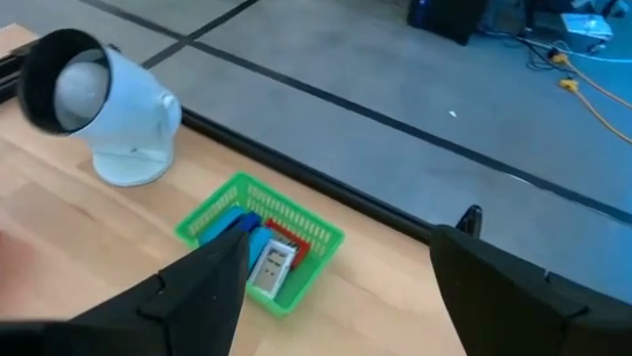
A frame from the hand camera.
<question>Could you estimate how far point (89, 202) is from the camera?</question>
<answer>47 cm</answer>
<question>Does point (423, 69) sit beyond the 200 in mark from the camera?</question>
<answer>no</answer>
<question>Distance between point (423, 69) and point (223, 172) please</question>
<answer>216 cm</answer>
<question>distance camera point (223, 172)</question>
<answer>52 cm</answer>
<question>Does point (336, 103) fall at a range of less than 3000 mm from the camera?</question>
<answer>yes</answer>
